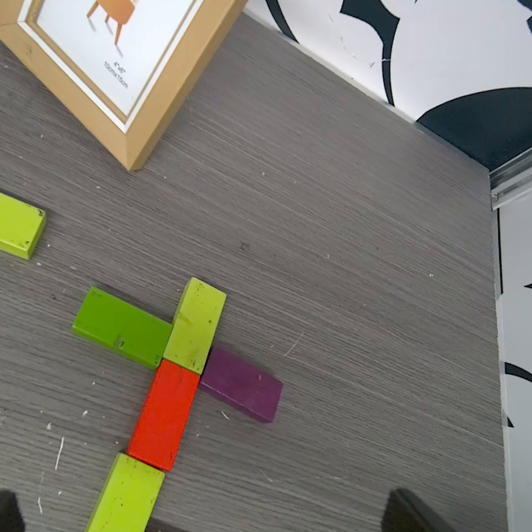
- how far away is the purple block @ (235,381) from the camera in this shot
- Roughly 261mm from the viewpoint.
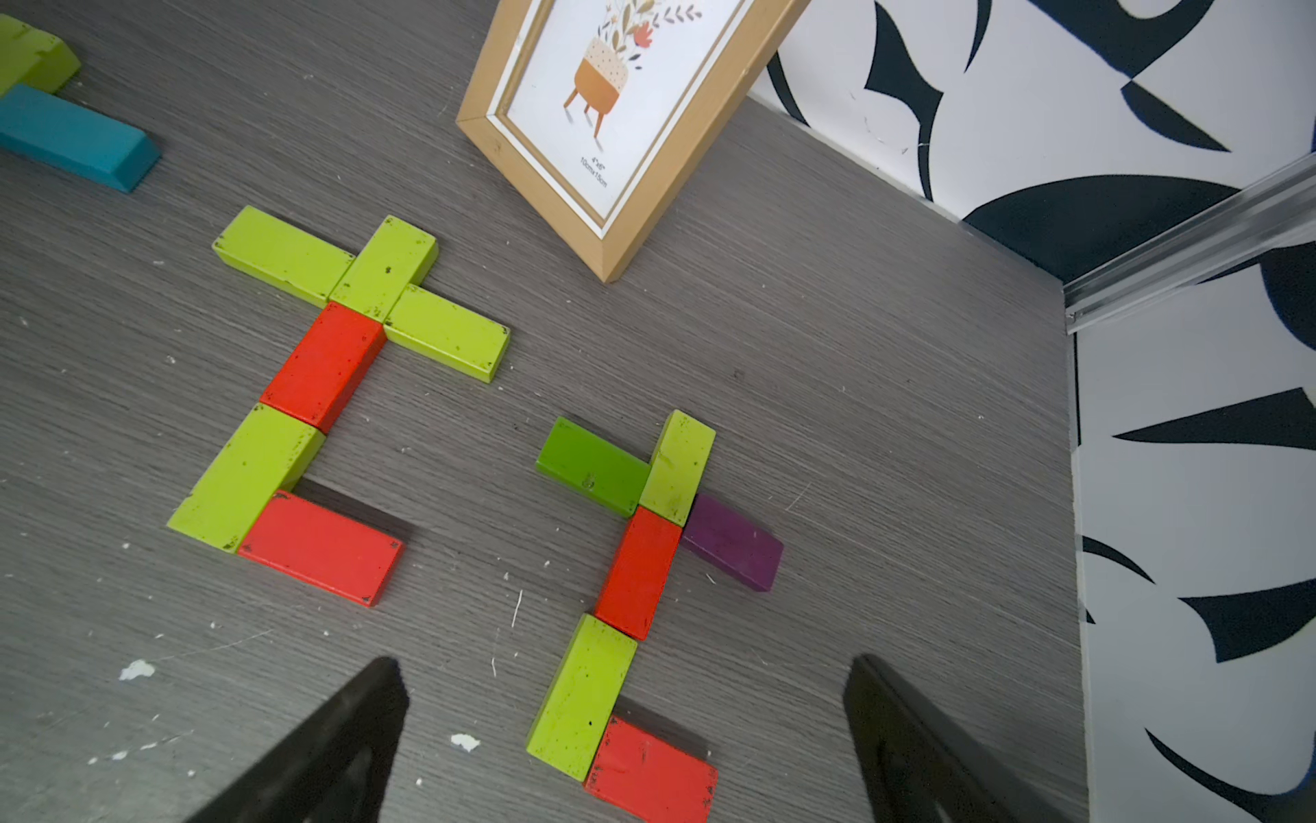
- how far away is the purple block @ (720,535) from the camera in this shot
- Roughly 260mm from the viewpoint.
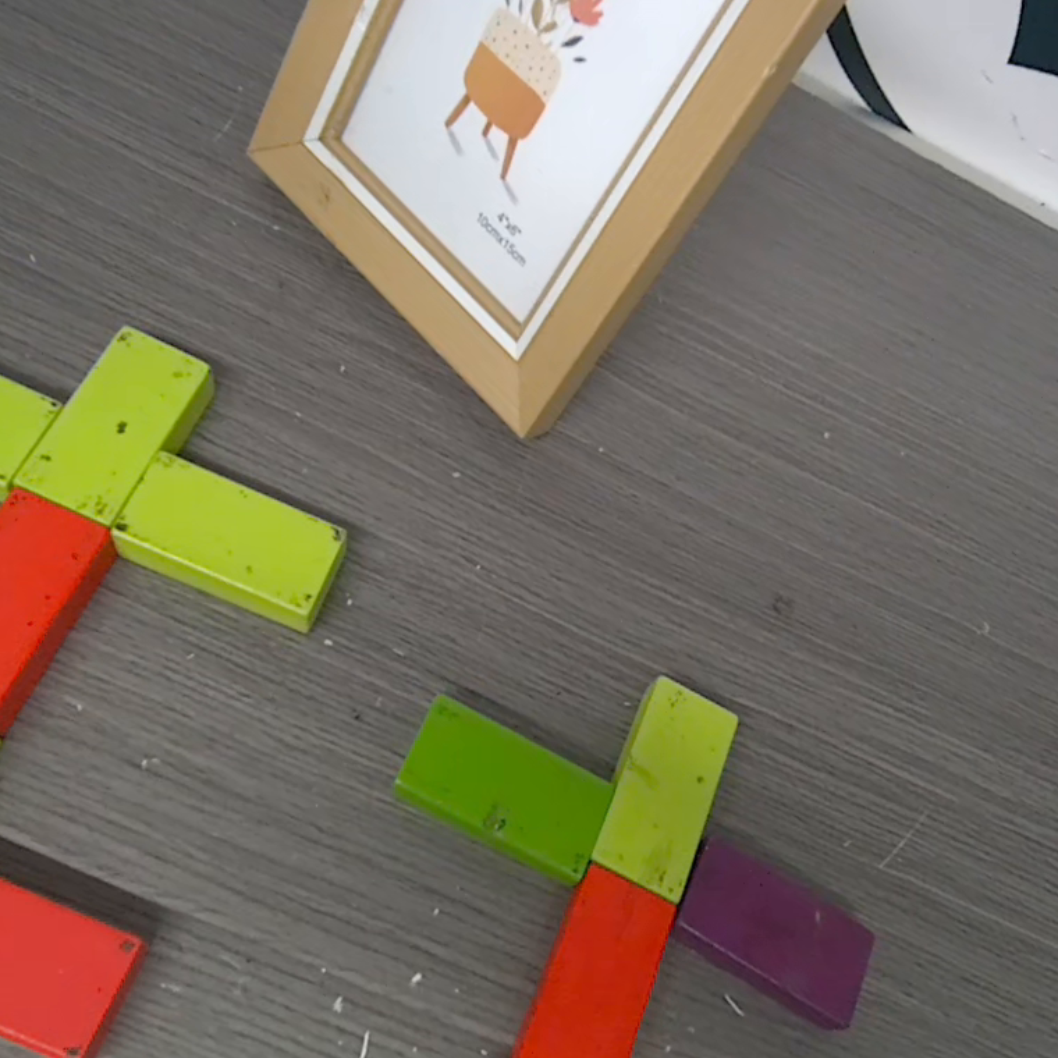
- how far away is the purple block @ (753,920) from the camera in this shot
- Roughly 274mm from the viewpoint.
